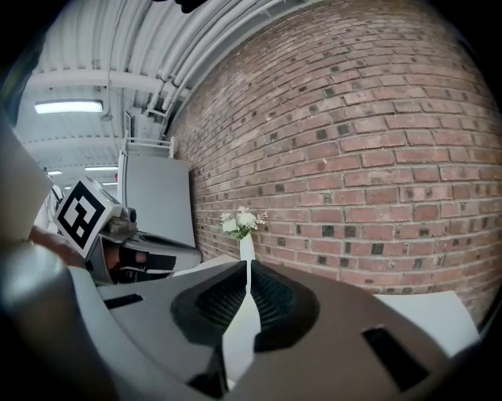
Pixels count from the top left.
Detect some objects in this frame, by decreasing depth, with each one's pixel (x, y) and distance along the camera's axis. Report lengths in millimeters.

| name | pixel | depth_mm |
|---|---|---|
| white vase | [247, 251] | 533 |
| white flower bouquet | [244, 222] | 490 |

